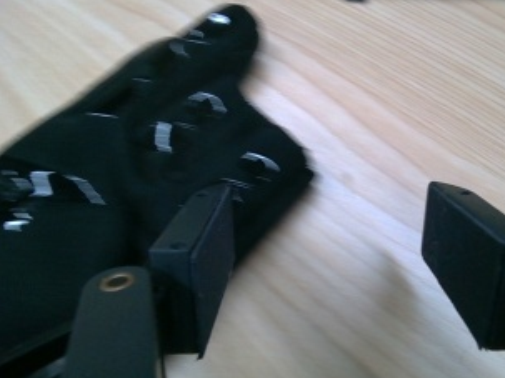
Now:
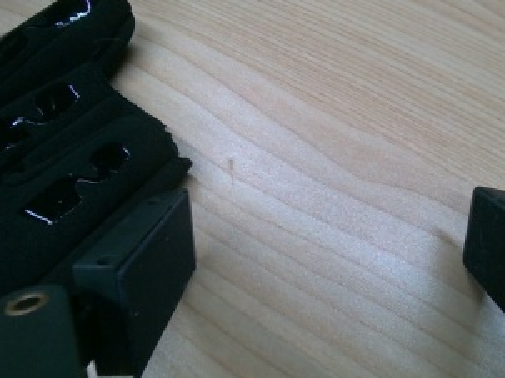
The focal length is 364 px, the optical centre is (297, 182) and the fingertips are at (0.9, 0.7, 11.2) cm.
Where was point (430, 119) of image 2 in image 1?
out of view
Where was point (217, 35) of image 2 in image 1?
[330, 55]
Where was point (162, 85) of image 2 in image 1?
[286, 101]
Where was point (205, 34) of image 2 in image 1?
[319, 53]
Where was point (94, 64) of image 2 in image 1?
[231, 77]
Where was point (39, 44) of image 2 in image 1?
[184, 56]
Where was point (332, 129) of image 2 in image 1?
[436, 154]
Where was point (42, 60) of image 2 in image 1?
[190, 71]
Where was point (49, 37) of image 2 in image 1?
[195, 50]
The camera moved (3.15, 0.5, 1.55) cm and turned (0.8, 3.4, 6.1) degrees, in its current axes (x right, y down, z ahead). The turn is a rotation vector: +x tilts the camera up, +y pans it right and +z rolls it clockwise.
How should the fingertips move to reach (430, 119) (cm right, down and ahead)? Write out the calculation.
Same point in image 1: out of view, so can't triangulate
Depth ≈ 12.8 cm
Right of the camera = (x - centre x) × depth / focal length = (430 - 297) × 12.8 / 364 = 4.7 cm
Down from the camera = (y - centre y) × depth / focal length = (119 - 182) × 12.8 / 364 = -2.2 cm
Offset = (right, down, depth) - fingertips = (4.7, -2.2, 12.8) - (0.9, 0.7, 11.2) = (3.8, -2.9, 1.6) cm
Is that point where the fingertips would close? no
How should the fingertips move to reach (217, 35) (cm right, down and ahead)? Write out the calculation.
Same point in image 1: (330, 55)
Lens distortion: small
With the camera's turn undone = (330, 55) rotated by (-0.8, -3.4, -6.1) degrees = (295, 59)
Parallax in x = 295 - 217 = 78 px
Pixels from centre = 295 - 297 = -2 px
Depth = (focal length × move right - pixels from centre × move ahead) / parallax = (364 × 3.15 - (-2) × 1.55) / 78 = (1146.6 - (-3.1)) / 78 = 1149.7 / 78 = 14.7 cm
Right of the camera = (x - centre x) × depth / focal length = (217 - 297) × 14.7 / 364 = -3.2 cm
Down from the camera = (y - centre y) × depth / focal length = (35 - 182) × 14.7 / 364 = -5.9 cm
Offset = (right, down, depth) - fingertips = (-3.2, -5.9, 14.7) - (0.9, 0.7, 11.2) = (-4.1, -6.6, 3.5) cm
Is that point where the fingertips would close? no
